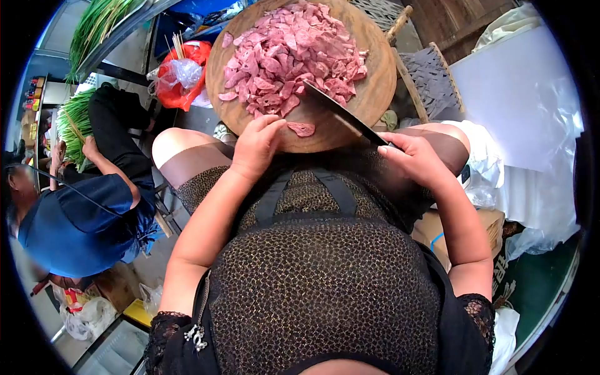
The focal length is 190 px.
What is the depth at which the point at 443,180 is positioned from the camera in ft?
0.765

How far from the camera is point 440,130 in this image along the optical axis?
0.344 meters

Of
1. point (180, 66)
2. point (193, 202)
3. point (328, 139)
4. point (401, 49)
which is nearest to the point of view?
point (193, 202)

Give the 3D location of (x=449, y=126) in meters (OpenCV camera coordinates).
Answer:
(0.370, -0.133, 0.345)

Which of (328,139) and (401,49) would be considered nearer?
(328,139)

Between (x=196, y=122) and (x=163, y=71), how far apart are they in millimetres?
318

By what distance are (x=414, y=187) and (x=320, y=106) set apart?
10.74 inches

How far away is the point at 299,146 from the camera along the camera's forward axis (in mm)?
419

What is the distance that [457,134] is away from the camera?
1.018ft

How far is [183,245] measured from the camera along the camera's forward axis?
276 millimetres

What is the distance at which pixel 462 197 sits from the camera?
0.219 metres

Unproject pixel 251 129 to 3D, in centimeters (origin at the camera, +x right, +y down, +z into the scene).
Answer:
(-8.5, -9.5, 33.9)

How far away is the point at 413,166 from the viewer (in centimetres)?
25.8

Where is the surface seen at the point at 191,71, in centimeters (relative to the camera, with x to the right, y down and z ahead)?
(-37.0, -38.3, 51.5)

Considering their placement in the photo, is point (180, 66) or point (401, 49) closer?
point (180, 66)

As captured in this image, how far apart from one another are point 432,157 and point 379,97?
0.210 meters

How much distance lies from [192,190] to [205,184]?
30mm

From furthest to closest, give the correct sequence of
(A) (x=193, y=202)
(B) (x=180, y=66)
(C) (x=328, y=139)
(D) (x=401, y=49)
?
1. (D) (x=401, y=49)
2. (B) (x=180, y=66)
3. (C) (x=328, y=139)
4. (A) (x=193, y=202)

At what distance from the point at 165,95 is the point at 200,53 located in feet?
0.622

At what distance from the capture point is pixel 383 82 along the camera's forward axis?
375 mm

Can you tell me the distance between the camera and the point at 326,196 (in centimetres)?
31.3

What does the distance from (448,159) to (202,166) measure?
0.524 metres
